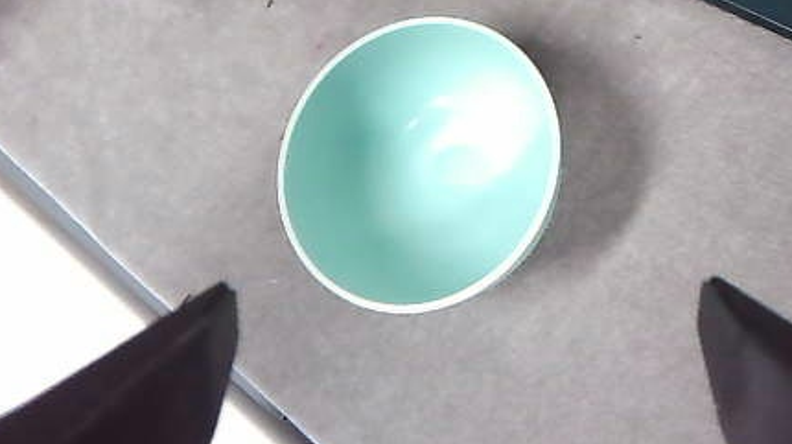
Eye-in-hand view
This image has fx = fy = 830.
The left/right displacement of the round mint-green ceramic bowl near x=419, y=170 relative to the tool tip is 0.023 m to the left.
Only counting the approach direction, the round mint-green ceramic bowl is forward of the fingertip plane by 0.243 m.
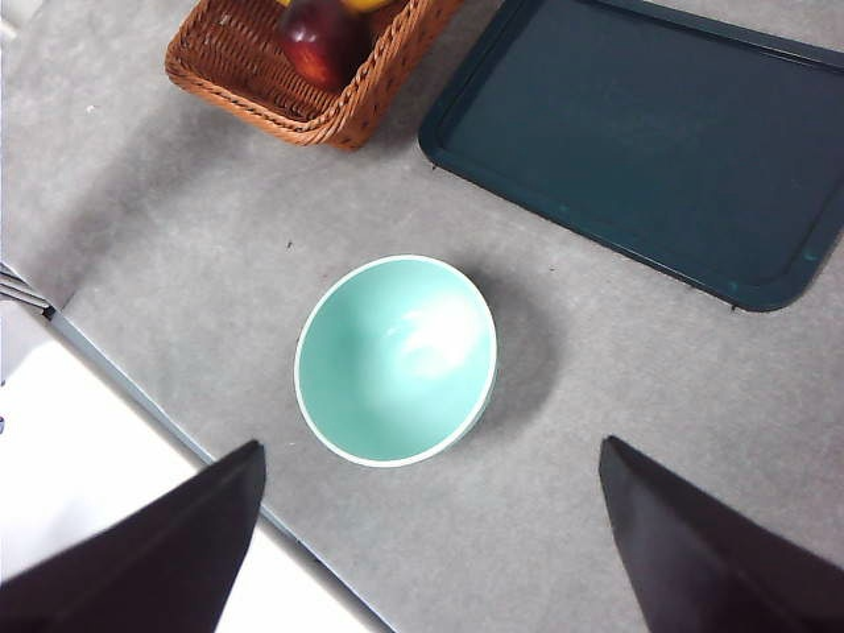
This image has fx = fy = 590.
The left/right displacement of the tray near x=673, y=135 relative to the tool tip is 0.149 m to the right.
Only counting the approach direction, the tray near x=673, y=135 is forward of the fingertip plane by 0.281 m.
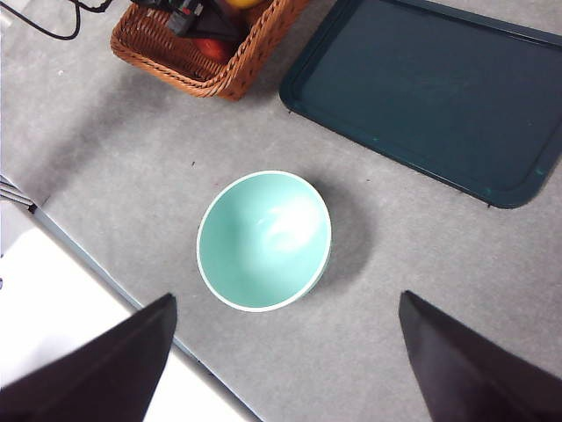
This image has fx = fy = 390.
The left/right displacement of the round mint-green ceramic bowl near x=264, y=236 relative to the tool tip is 0.023 m to the left.
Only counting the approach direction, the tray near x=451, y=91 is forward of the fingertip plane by 0.278 m.
